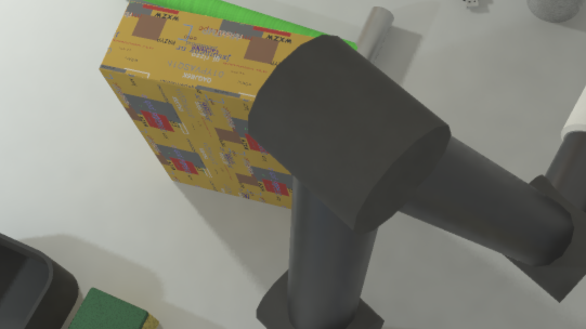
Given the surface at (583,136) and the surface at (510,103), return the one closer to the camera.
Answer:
The surface at (583,136).
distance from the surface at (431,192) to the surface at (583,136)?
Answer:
206 millimeters.
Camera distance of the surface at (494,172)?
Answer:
374 millimeters.
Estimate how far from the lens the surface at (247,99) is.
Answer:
531 millimeters.
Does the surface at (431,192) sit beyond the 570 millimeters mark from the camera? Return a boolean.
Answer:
False
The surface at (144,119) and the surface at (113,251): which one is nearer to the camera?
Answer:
The surface at (144,119).
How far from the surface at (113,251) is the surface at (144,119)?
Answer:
162 millimeters.
